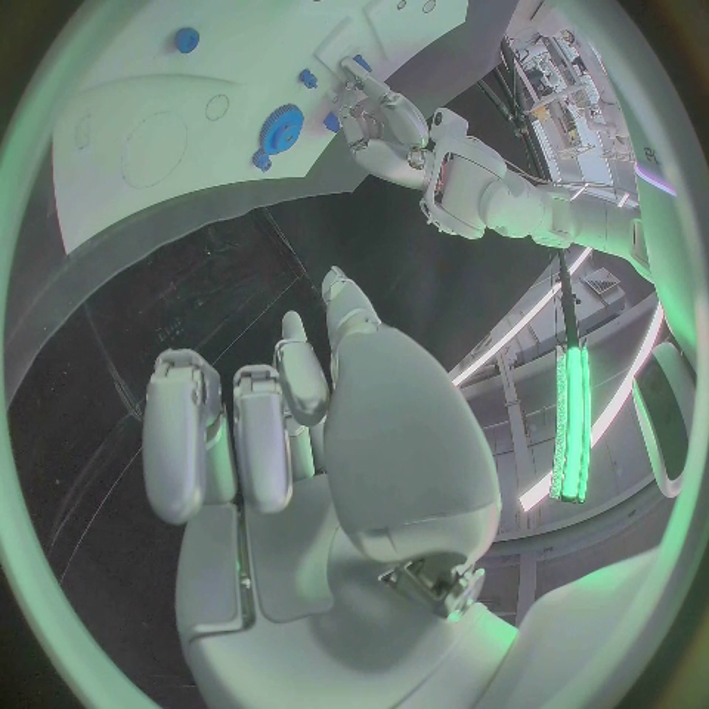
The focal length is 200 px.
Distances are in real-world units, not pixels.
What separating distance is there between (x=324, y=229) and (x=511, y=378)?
2747 millimetres

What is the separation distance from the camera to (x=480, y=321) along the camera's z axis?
3.801ft

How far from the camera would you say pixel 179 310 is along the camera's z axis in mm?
546

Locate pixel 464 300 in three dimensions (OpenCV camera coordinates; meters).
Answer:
(0.725, -0.268, 1.099)

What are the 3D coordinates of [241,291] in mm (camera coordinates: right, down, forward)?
(-441, -208, 740)

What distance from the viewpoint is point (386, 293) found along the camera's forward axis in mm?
1081

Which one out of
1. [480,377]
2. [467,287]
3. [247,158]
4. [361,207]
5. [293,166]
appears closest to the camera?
[247,158]

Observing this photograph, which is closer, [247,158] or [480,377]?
[247,158]

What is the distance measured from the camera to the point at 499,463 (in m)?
2.175

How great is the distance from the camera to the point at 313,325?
100.7 cm

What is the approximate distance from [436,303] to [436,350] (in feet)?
0.858

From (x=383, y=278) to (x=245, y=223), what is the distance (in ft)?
2.398

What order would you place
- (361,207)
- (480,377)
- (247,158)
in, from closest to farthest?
(247,158) → (361,207) → (480,377)

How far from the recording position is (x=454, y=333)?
3.912 ft

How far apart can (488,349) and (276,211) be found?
2.561m

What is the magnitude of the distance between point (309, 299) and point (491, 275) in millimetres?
1117

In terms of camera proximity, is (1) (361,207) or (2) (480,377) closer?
(1) (361,207)

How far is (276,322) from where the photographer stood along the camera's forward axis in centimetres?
83.9

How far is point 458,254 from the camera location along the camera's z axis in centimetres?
98.2

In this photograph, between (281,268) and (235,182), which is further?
(281,268)

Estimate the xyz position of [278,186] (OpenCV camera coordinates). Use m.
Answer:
(-0.132, -0.254, 0.312)

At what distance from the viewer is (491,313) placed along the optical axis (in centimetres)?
113.9

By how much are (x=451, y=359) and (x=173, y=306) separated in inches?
60.31
